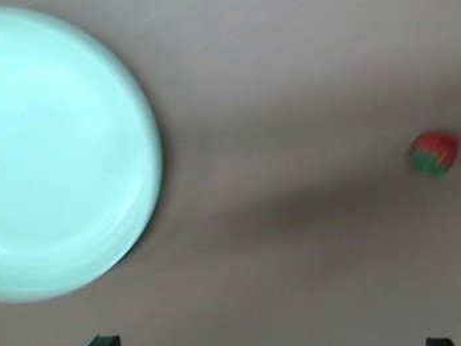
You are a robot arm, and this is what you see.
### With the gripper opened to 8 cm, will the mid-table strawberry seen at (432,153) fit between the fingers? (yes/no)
yes

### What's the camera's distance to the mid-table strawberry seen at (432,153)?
Estimated at 36.9 cm.

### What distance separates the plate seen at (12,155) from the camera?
I'd say 36.1 cm.

